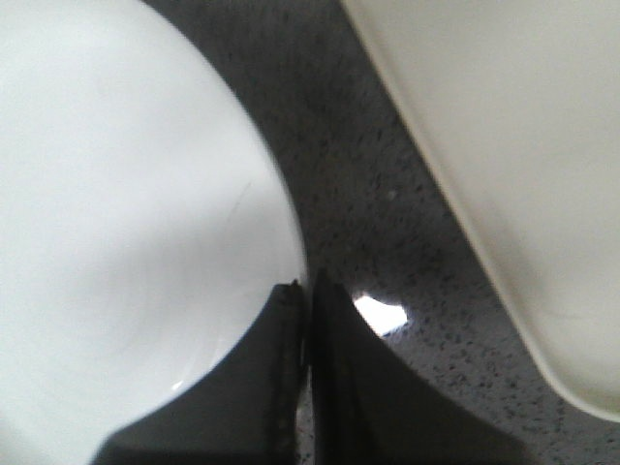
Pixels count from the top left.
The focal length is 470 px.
the point at [110, 52] distance from viewpoint (cm): 15
3D distance between the point at [596, 237] and the point at [515, 74] (cm): 6
the point at [428, 376] observed depth (cm): 19
the point at [164, 242] z-depth (cm): 16
